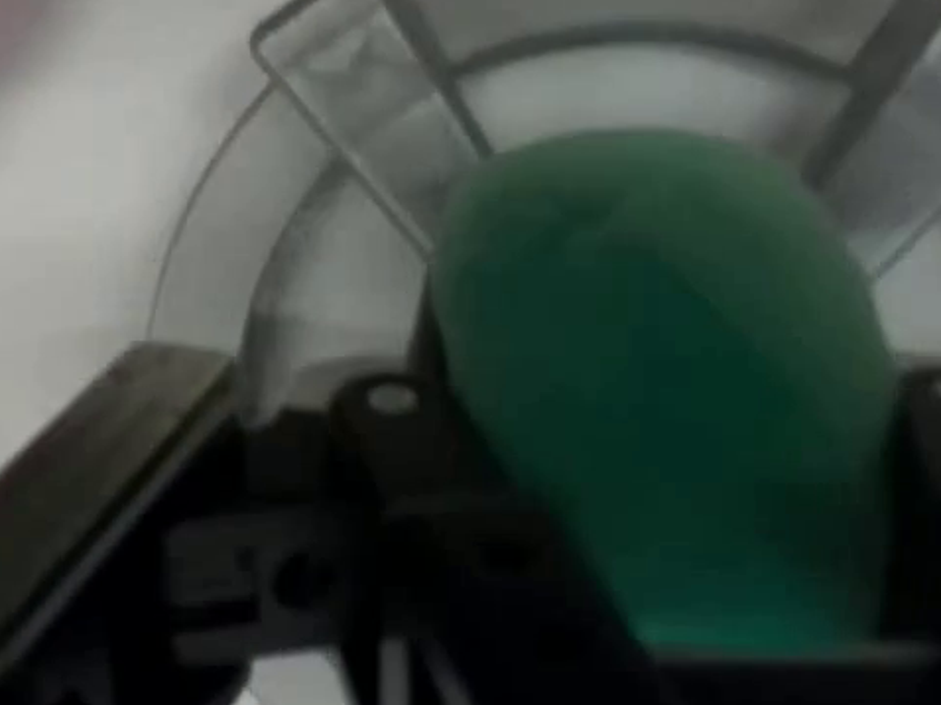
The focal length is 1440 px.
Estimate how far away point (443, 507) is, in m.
0.104
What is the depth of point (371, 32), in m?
0.163
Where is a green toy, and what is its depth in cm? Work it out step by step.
Pixel: (672, 367)
Opposite edges: (459, 393), (890, 393)
Apparent size = 890 - 459 = 431 px
True size ~ 3.9 cm
Distance from the camera = focal length * true size / apparent size = 1440 * 3.9 / 431 = 13.0 cm
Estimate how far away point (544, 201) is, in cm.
14.7
